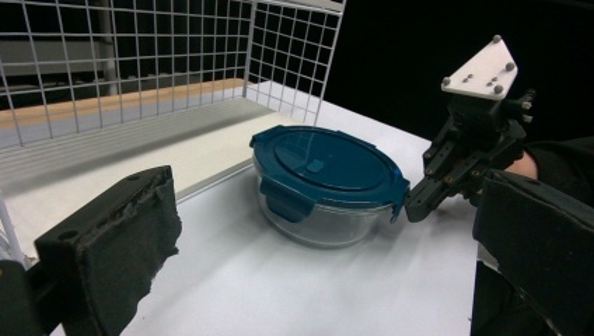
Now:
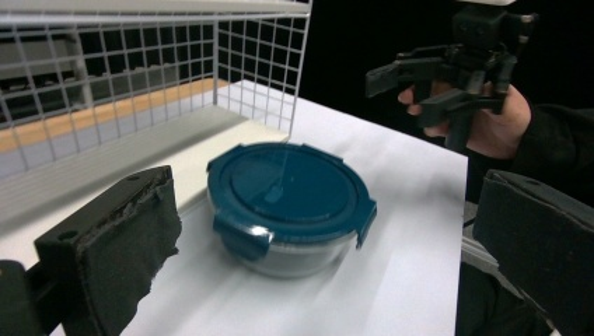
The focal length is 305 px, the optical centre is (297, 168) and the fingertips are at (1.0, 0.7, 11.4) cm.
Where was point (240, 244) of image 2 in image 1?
[284, 205]
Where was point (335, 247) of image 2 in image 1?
[373, 215]
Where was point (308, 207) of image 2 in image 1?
[348, 179]
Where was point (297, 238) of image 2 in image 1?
[339, 201]
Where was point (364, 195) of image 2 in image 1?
[398, 175]
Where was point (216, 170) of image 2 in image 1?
[261, 142]
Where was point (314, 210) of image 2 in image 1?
[353, 181]
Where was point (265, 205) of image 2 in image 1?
[308, 173]
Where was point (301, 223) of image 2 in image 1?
[342, 190]
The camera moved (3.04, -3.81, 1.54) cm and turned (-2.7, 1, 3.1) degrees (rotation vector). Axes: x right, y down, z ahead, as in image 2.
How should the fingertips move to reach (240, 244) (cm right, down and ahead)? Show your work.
Same point in image 1: (284, 205)
Lens distortion: small
Corrected for the turn = (284, 205) rotated by (2.7, -1, -3.1) degrees = (280, 191)
Disparity in y = 191 - 244 = -53 px
Pixels from centre = 191 - 168 = 23 px
Depth = (focal length · move down - pixels from centre · move ahead) / disparity = (305 · (-3.81) - 23 · 1.54) / (-53) = (-1162.05 - 35.42) / (-53) = -1197.47 / (-53) = 22.6 cm
Right of the camera = (x - centre x) · depth / focal length = (240 - 297) · 22.6 / 305 = -4.2 cm
Down from the camera = (y - centre y) · depth / focal length = (244 - 168) · 22.6 / 305 = 5.6 cm
Offset = (right, down, depth) - fingertips = (-4.2, 5.6, 22.6) - (1.0, 0.7, 11.4) = (-5.2, 4.9, 11.2) cm
Is that point where the fingertips would close? no
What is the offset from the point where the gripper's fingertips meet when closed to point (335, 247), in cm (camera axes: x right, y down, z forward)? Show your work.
Same point in image 1: (373, 215)
Lens distortion: small
Corrected for the turn = (373, 215) rotated by (2.7, -1, -3.1) degrees = (369, 196)
Disparity in y = 196 - 247 = -51 px
Pixels from centre = 196 - 168 = 28 px
Depth = (focal length · move down - pixels from centre · move ahead) / disparity = (305 · (-3.81) - 28 · 1.54) / (-51) = (-1162.05 - 43.12) / (-51) = -1205.17 / (-51) = 23.6 cm
Right of the camera = (x - centre x) · depth / focal length = (335 - 297) · 23.6 / 305 = 2.9 cm
Down from the camera = (y - centre y) · depth / focal length = (247 - 168) · 23.6 / 305 = 6.1 cm
Offset = (right, down, depth) - fingertips = (2.9, 6.1, 23.6) - (1.0, 0.7, 11.4) = (1.9, 5.4, 12.2) cm
Is that point where the fingertips would close? no
